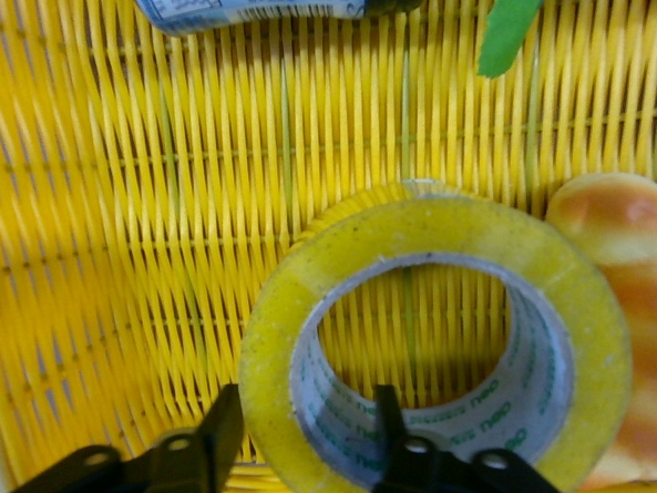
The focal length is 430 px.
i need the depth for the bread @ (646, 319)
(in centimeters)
Around 13.0cm
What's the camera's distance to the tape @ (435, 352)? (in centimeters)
Around 17.2cm
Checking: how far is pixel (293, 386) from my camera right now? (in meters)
Around 0.126m
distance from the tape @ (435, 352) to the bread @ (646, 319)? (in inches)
Around 2.9in
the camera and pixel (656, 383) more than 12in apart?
Nope
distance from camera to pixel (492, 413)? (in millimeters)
Around 152mm
